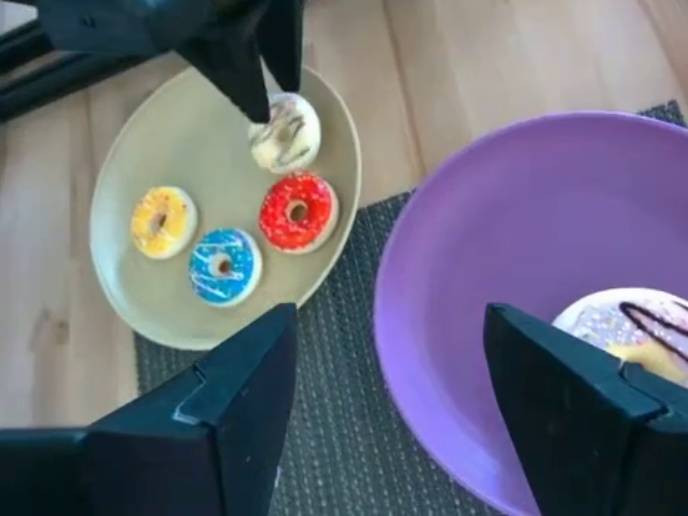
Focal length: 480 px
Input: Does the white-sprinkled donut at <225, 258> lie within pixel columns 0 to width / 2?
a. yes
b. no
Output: a. yes
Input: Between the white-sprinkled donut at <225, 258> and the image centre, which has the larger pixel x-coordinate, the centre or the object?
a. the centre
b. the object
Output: a. the centre
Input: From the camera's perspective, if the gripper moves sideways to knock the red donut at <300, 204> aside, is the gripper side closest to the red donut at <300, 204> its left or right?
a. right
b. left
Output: b. left
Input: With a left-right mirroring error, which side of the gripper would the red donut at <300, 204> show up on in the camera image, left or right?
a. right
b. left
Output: a. right
